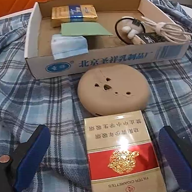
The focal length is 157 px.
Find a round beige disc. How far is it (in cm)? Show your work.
Pixel: (113, 87)
Edge pixels: (77, 93), (148, 84)
Size in the image = √((148 − 77)² + (93 − 84)²) = 72 px
Actual size ≈ 8.0 cm
Depth = focal length × actual size ÷ size in the image = 157 × 8.0 ÷ 72 = 17.4 cm
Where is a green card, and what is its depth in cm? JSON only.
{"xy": [85, 29], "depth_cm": 22.8}
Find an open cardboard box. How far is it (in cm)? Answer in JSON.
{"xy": [108, 52], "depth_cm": 18.8}
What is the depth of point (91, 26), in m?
0.24
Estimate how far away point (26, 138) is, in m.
0.13
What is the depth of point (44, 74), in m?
0.19
